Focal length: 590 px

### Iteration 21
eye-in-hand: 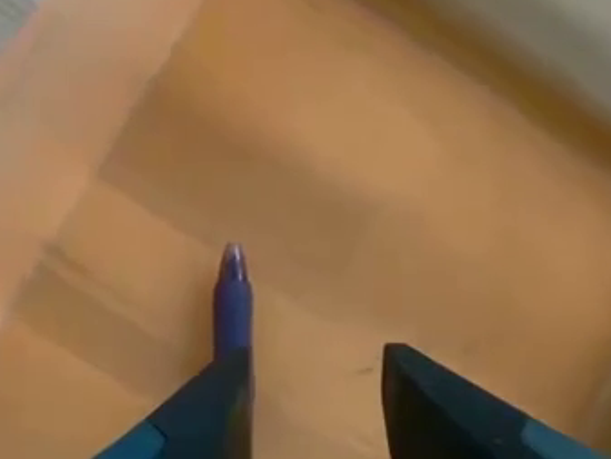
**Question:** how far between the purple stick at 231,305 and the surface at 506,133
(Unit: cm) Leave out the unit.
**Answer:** 10.3

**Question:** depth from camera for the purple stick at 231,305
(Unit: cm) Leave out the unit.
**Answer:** 15.9


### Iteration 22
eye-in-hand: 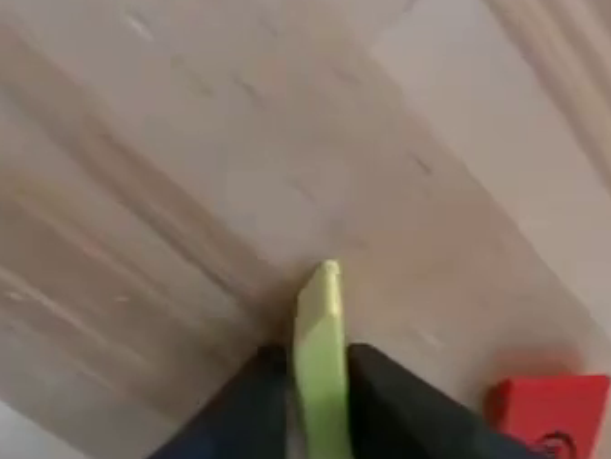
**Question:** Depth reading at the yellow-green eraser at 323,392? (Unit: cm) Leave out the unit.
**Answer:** 9.4

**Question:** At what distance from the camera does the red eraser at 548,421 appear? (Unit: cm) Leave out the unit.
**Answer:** 11.4

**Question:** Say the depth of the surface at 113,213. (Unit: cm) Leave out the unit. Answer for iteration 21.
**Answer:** 16.2

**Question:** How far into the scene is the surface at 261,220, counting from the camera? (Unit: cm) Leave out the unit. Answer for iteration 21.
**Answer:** 17.2

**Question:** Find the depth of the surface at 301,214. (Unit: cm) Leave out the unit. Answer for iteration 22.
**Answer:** 10.0

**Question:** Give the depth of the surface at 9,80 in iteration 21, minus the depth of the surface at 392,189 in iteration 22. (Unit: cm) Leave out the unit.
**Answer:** 5.9

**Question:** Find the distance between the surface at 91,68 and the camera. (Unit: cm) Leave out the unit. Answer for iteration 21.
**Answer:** 16.6

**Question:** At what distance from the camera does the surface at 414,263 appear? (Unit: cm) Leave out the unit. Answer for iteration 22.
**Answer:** 10.7

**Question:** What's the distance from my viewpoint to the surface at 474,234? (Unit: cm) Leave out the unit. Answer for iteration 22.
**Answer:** 10.6

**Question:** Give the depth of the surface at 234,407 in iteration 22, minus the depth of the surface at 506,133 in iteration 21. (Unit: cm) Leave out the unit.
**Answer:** -11.6

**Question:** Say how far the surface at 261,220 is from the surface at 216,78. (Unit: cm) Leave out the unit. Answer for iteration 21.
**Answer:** 4.3

